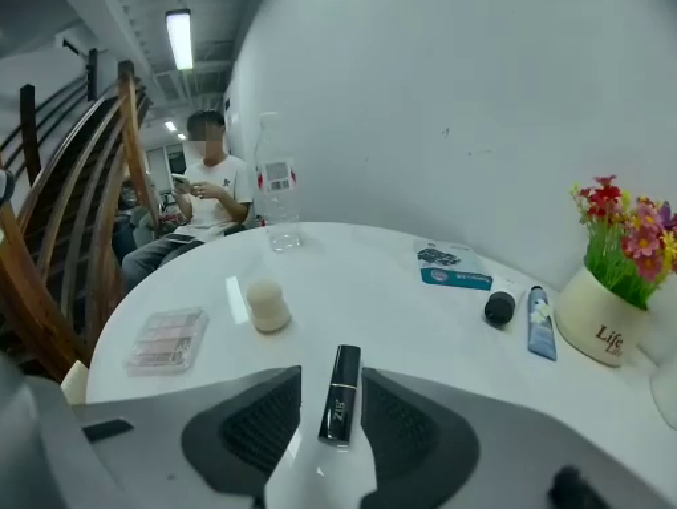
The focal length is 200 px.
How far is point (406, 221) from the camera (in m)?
0.475
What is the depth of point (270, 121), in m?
0.254
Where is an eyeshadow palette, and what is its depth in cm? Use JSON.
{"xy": [169, 336], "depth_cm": 18.1}
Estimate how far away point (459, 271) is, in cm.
27.9
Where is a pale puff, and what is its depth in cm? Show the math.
Pixel: (266, 306)
Endpoints: (256, 279), (276, 331)
Span in pixels = sqrt((276 - 256)^2 + (331 - 279)^2) = 56 px
Actual span ≈ 5.6 cm
Distance = focal length * actual span / span in pixels = 200 * 5.6 / 56 = 20.0 cm
